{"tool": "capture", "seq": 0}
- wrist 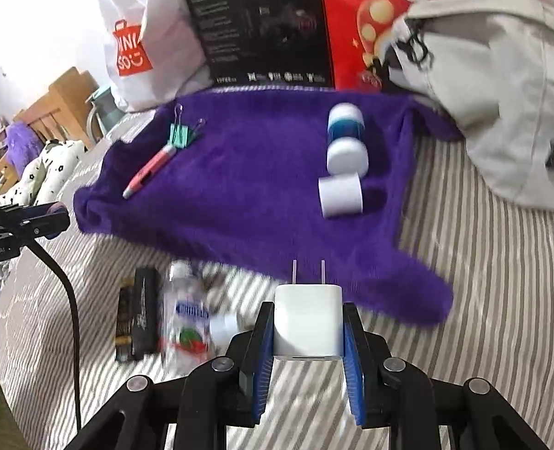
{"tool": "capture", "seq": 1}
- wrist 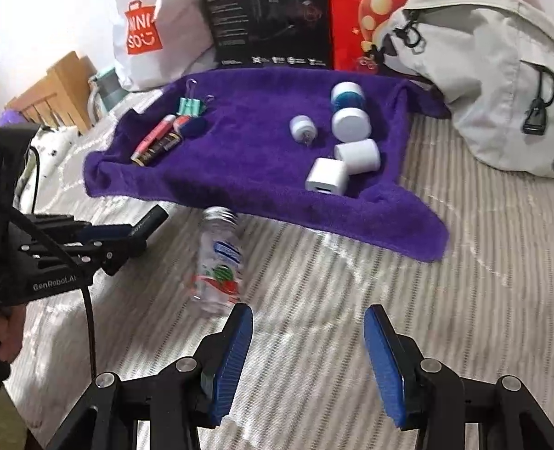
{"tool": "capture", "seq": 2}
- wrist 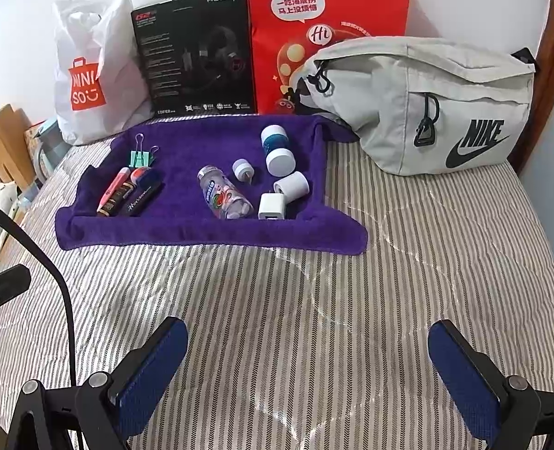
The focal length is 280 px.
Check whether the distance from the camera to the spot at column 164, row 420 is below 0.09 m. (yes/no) no
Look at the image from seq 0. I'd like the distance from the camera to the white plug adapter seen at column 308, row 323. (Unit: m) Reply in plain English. Around 0.101 m.
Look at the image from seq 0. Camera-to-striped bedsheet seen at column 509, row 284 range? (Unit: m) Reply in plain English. Roughly 0.155 m.
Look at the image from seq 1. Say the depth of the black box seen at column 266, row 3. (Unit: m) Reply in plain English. It's 0.323 m away.
